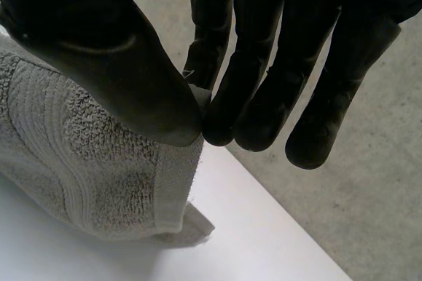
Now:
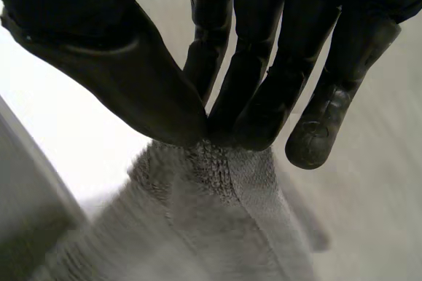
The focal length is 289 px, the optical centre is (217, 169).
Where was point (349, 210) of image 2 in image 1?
[373, 215]
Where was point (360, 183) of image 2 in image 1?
[378, 192]
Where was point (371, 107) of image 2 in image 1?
[373, 129]
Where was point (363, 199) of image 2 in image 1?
[383, 205]
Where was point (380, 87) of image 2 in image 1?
[377, 112]
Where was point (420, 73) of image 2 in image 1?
[406, 97]
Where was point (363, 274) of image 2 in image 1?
[399, 271]
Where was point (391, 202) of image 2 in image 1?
[409, 204]
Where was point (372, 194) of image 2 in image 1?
[390, 199]
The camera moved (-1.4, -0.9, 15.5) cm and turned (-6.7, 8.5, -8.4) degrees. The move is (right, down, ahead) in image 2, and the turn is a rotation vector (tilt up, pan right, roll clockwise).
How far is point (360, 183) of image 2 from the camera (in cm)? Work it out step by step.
Same point in image 1: (378, 192)
Lens distortion: small
Without the rotation = (378, 192) rotated by (6.7, -8.5, 8.4) degrees = (323, 176)
Disparity in x = 323 − 360 = -37 px
Pixels from centre = 323 − 217 = 106 px
Depth = (focal length × move right − pixels from centre × move ahead) / disparity = (289 × (-1.4) − 106 × 15.5) / (-37) = (-404.6 − 1643) / (-37) = -2047.6 / (-37) = 55.3 cm
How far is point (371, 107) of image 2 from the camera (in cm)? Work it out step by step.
Same point in image 1: (373, 129)
Lens distortion: small
Without the rotation = (373, 129) rotated by (6.7, -8.5, 8.4) degrees = (330, 117)
Disparity in x = 330 − 371 = -41 px
Pixels from centre = 330 − 217 = 113 px
Depth = (focal length × move right − pixels from centre × move ahead) / disparity = (289 × (-1.4) − 113 × 15.5) / (-41) = (-404.6 − 1751.5) / (-41) = -2156.1 / (-41) = 52.6 cm
